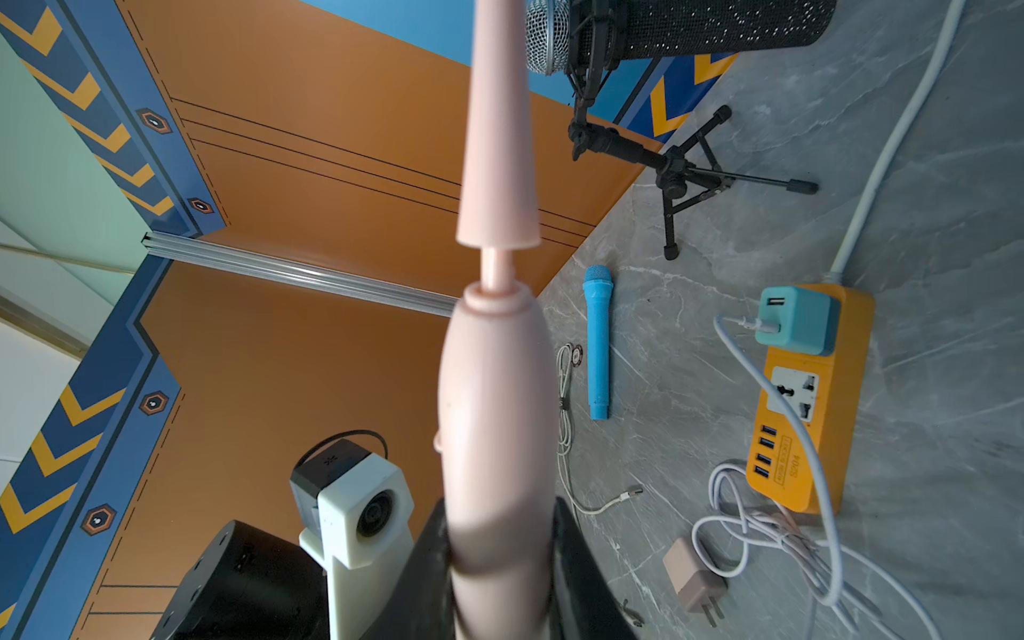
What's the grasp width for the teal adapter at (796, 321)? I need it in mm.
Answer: 54 mm.
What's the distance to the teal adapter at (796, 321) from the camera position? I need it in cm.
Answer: 24.2 cm.
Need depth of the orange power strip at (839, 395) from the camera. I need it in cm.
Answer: 25.5 cm.
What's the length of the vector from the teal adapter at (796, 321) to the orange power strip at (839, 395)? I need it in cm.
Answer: 6.7 cm.
